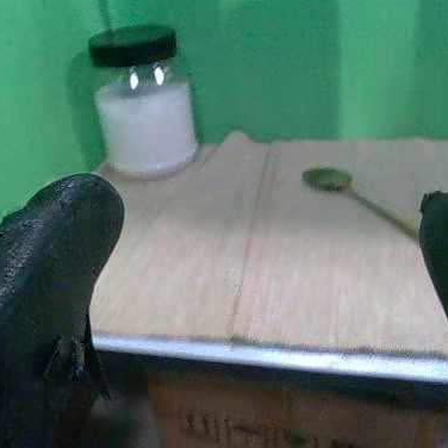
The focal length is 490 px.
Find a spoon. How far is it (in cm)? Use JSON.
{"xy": [323, 179], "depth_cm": 50.7}
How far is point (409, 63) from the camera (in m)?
0.531
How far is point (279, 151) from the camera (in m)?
0.578
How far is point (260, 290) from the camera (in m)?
0.367
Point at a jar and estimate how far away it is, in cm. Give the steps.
Position in the image: (143, 107)
Endpoints: (97, 108), (189, 95)
Span in pixels = √((189 - 97)² + (108 - 95)²) = 93 px
Physical span ≈ 10.2 cm
Depth = focal length · physical span / span in pixels = 490 · 10.2 / 93 = 53.7 cm
